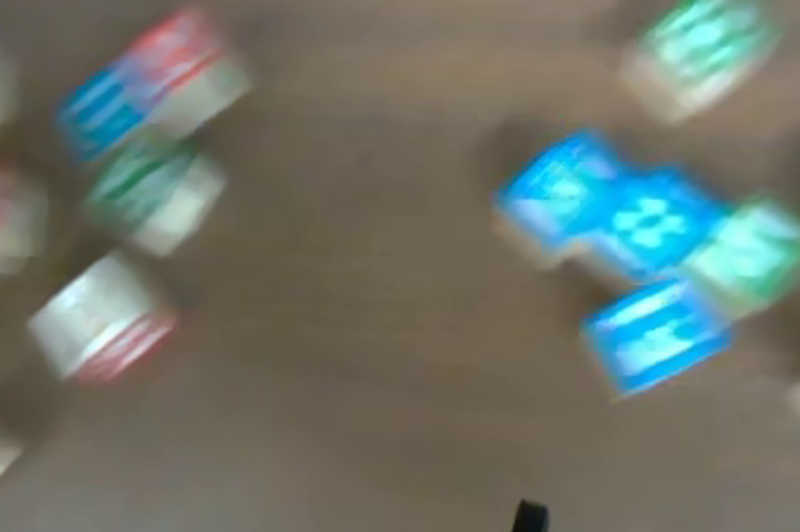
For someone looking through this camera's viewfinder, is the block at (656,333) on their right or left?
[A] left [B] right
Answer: [B] right
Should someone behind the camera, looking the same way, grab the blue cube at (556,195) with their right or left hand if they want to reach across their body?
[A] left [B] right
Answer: [A] left
